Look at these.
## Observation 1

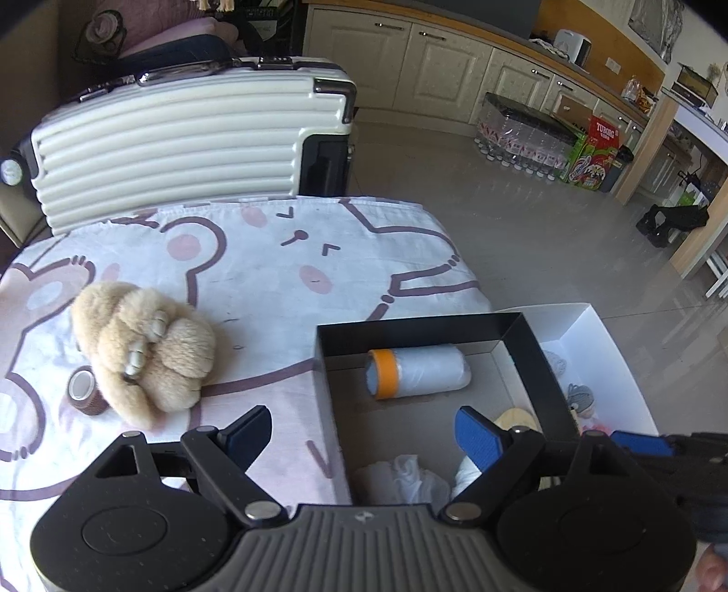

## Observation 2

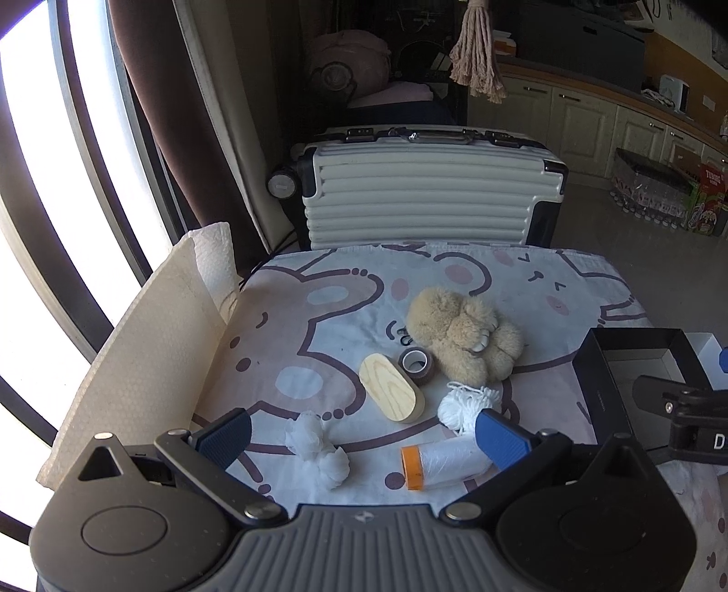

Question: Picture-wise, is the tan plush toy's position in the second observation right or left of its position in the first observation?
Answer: right

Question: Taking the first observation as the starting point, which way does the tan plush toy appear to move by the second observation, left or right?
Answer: right

